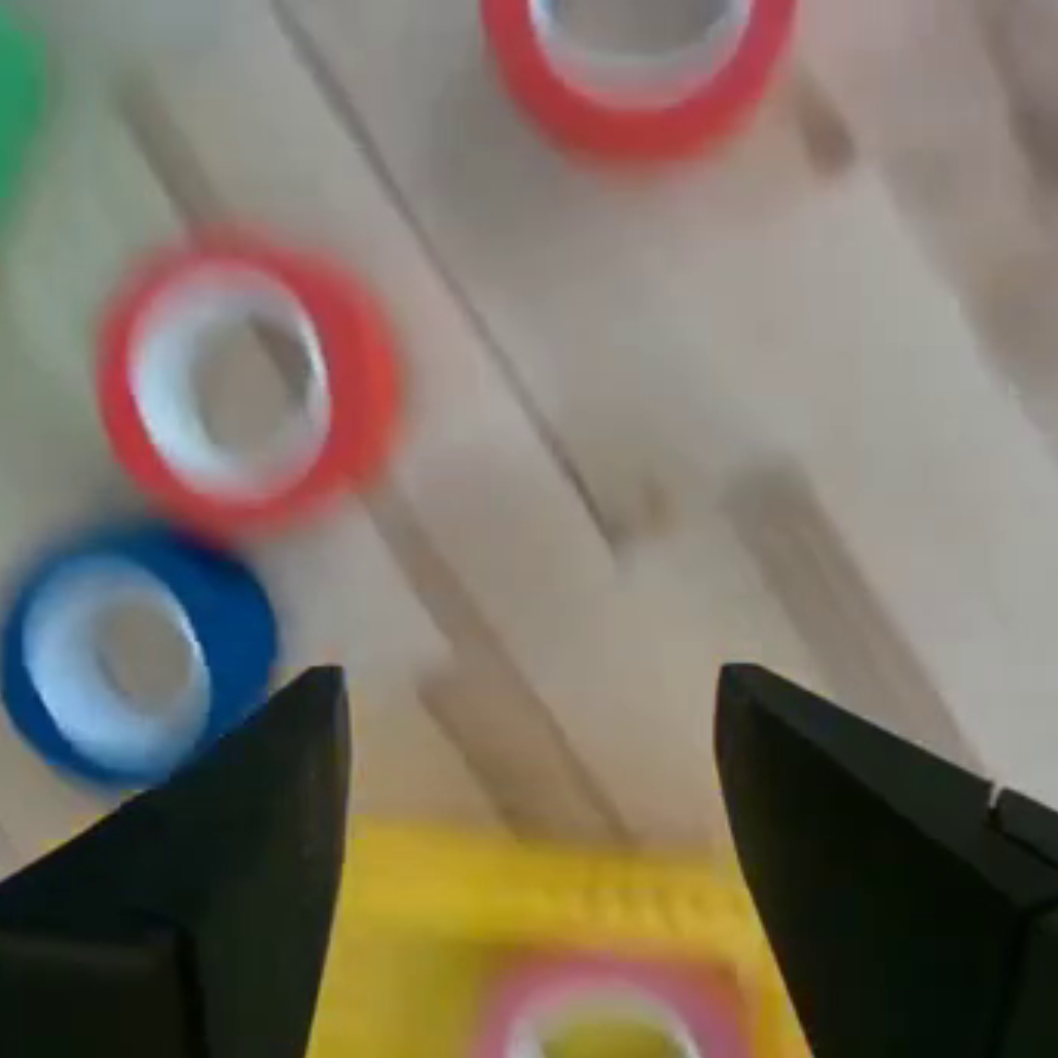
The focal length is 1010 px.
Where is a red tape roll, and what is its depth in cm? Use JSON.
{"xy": [214, 282], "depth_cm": 21.1}
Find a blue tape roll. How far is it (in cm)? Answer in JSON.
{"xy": [118, 741], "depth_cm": 22.9}
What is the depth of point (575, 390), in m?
0.222
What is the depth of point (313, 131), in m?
0.225
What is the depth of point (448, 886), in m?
0.230
